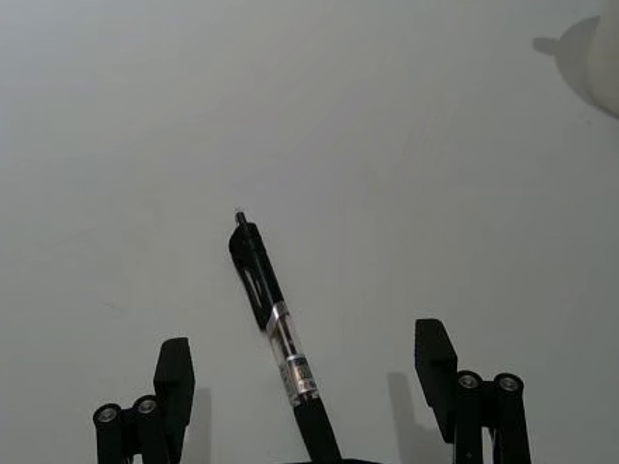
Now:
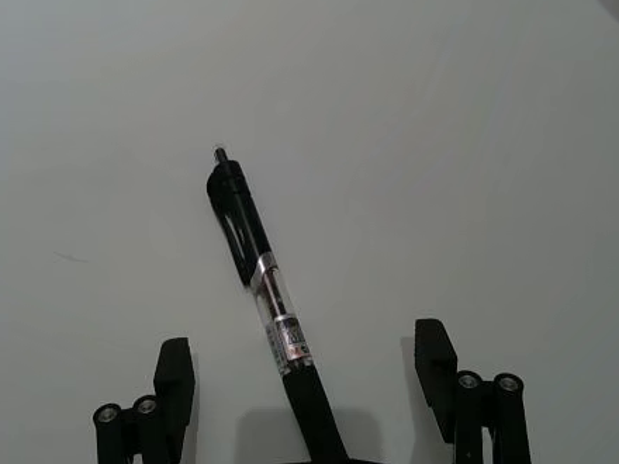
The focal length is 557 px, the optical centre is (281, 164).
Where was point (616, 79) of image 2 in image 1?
[581, 150]
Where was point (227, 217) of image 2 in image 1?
[246, 271]
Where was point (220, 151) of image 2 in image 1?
[240, 214]
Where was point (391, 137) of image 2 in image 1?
[385, 202]
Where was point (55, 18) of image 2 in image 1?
[97, 100]
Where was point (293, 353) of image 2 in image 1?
[302, 387]
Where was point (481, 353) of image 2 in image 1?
hidden
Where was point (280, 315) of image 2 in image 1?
[291, 355]
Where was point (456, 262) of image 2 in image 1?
[442, 311]
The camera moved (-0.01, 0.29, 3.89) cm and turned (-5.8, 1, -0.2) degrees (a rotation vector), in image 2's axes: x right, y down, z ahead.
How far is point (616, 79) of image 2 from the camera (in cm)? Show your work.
Match in image 1: (581, 150)
Lens distortion: small
Corrected for the turn = (581, 150) rotated by (5.8, -1, 0.2) degrees = (571, 95)
Disparity in x = 571 - 616 = -45 px
Pixels from centre = 571 - 281 = 290 px
Depth = (focal length × move right - pixels from centre × move ahead) / disparity = (557 × (-0.01) - 290 × 3.89) / (-45) = (-5.57 - 1128.1) / (-45) = -1133.67 / (-45) = 25.2 cm
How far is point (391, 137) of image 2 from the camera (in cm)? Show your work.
Match in image 1: (385, 202)
Lens distortion: small
Corrected for the turn = (385, 202) rotated by (5.8, -1, 0.2) degrees = (375, 146)
Disparity in x = 375 - 391 = -16 px
Pixels from centre = 375 - 281 = 94 px
Depth = (focal length × move right - pixels from centre × move ahead) / disparity = (557 × (-0.01) - 94 × 3.89) / (-16) = (-5.57 - 365.66) / (-16) = -371.23 / (-16) = 23.2 cm
